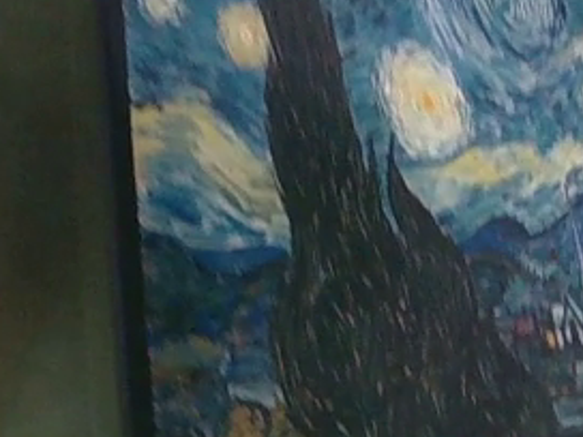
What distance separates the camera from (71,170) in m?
0.175

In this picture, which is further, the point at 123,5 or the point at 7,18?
the point at 7,18

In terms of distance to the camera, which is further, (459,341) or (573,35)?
(573,35)

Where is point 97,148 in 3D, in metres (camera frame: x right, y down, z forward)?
(-0.038, -0.014, 0.165)

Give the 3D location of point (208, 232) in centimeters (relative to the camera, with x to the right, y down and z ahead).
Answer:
(-1.6, 0.3, 16.8)

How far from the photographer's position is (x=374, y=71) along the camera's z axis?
205 mm

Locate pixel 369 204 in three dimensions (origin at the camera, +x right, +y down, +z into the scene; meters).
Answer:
(0.018, -0.003, 0.195)

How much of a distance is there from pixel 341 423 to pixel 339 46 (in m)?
0.087

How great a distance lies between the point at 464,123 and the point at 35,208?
11.0 cm

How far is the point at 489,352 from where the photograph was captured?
0.675ft

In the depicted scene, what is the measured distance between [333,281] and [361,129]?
3.8cm

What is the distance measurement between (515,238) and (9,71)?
0.140m

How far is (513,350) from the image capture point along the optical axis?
0.211 meters

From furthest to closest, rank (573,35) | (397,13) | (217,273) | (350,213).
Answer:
(573,35) > (397,13) > (350,213) > (217,273)

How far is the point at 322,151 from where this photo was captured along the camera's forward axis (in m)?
0.190

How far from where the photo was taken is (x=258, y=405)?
0.165 meters

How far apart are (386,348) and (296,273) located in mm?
28

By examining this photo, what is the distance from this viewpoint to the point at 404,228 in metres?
0.199

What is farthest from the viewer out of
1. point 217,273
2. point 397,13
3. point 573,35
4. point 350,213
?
point 573,35

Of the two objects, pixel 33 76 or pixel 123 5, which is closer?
pixel 123 5

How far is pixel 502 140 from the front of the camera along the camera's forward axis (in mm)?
228

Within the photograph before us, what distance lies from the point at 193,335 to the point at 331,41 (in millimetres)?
80

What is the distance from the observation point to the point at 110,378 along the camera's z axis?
0.154 meters
